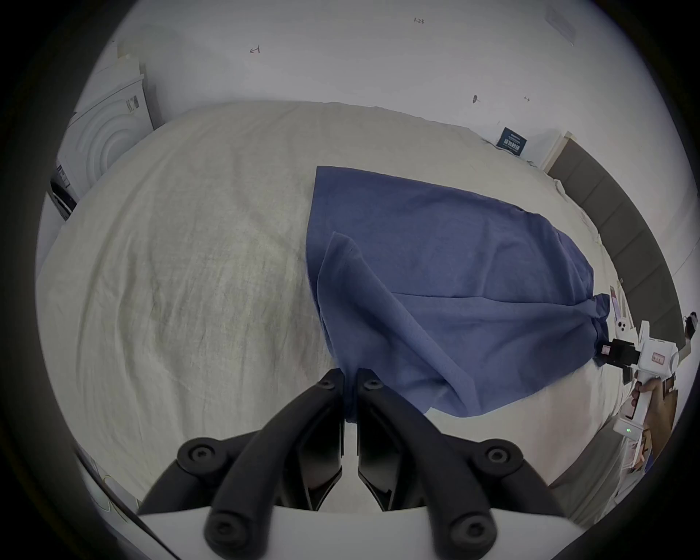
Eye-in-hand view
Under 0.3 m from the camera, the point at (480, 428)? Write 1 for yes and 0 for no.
1
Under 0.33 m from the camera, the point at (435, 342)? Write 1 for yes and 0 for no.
1
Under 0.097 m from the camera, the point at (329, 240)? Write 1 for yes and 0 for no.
0
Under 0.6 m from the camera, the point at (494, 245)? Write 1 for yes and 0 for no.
1
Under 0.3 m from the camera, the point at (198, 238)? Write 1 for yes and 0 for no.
1
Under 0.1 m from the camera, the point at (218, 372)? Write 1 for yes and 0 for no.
0
